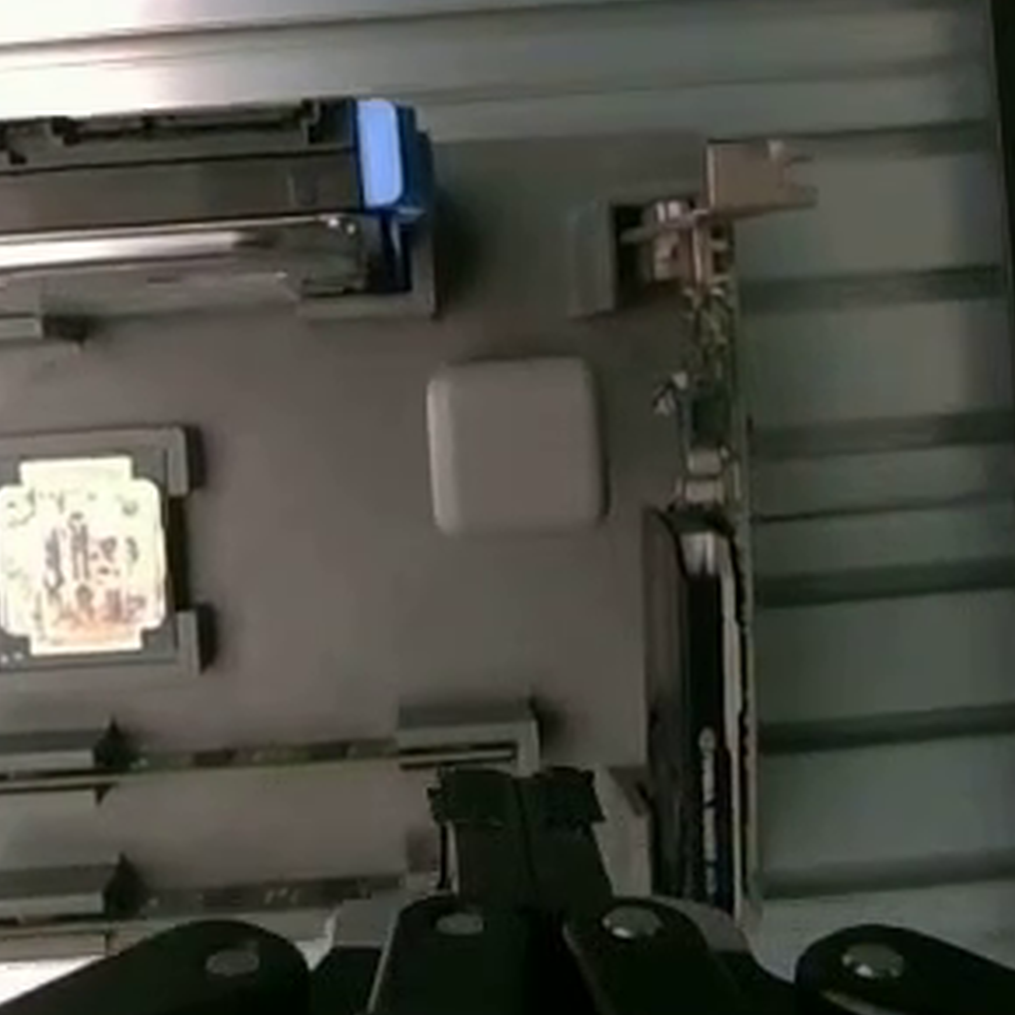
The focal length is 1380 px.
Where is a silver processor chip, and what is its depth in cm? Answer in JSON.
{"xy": [82, 568], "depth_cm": 34.9}
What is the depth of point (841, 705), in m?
0.372
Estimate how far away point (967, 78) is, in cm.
37.4
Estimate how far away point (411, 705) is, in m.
0.362
